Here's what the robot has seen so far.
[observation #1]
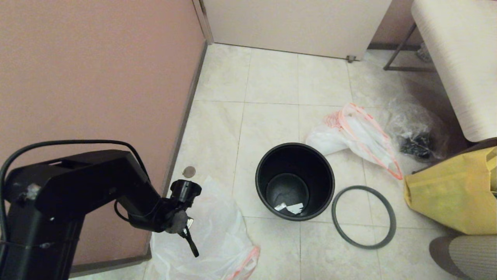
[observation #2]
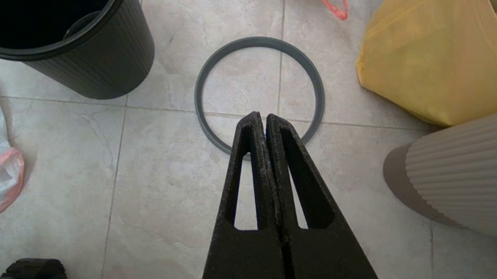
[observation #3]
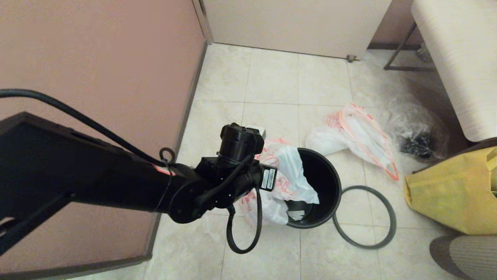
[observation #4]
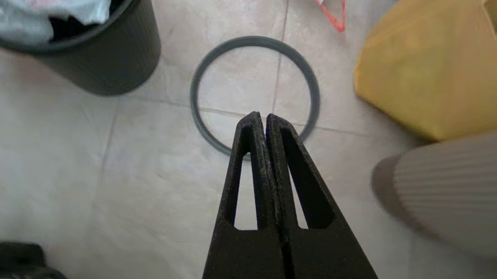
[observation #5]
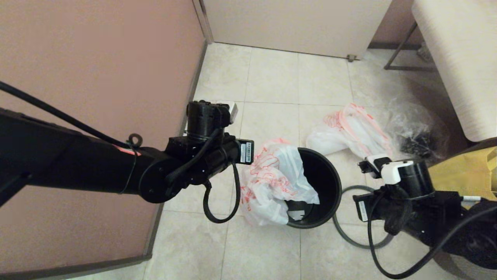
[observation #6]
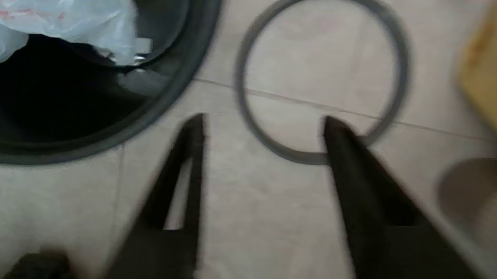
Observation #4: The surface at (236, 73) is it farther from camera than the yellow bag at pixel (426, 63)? Yes
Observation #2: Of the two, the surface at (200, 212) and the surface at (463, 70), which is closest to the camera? The surface at (463, 70)
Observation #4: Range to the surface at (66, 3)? 45.8 cm
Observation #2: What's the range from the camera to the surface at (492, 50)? 39.0 cm
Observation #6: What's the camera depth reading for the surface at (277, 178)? 54.0 cm
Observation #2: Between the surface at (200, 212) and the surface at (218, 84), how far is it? 25.5 cm
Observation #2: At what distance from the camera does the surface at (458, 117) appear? 52.9 cm
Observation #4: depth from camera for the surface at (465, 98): 46.8 cm
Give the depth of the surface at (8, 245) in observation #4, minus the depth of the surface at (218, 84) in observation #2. -17.0 cm
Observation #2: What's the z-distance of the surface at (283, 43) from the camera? 69.3 cm
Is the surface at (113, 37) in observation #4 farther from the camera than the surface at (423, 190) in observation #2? No
